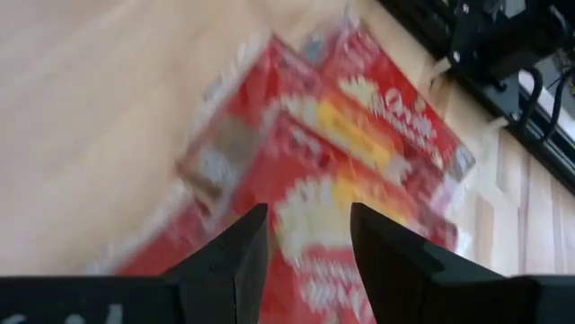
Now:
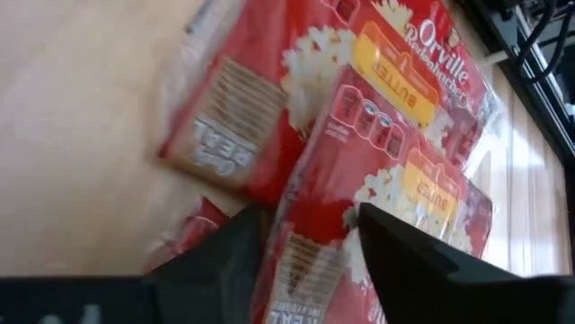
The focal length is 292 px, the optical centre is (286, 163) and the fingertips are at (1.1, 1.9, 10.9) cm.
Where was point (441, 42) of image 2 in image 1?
[409, 108]
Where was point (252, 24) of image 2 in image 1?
[243, 94]
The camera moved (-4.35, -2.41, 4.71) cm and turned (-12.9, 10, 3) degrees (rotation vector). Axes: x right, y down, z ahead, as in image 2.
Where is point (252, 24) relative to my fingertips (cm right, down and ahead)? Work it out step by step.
Same point in image 1: (243, 94)
Lens distortion: small
Without the rotation = (243, 94) rotated by (12.9, -10, -3) degrees = (177, 18)
Disparity in x = 177 - 252 = -75 px
Pixels from centre = 177 - 286 = -109 px
Depth = (focal length * move right - pixels from centre * move ahead) / disparity = (292 * (-4.35) - (-109) * 4.71) / (-75) = (-1270.2 - (-513.39)) / (-75) = -756.81 / (-75) = 10.1 cm
Right of the camera = (x - centre x) * depth / focal length = (252 - 286) * 10.1 / 292 = -1.2 cm
Down from the camera = (y - centre y) * depth / focal length = (24 - 163) * 10.1 / 292 = -4.8 cm
Offset = (right, down, depth) - fingertips = (-1.2, -4.8, 10.1) - (1.1, 1.9, 10.9) = (-2.3, -6.7, -0.8) cm
Between the fingers? no
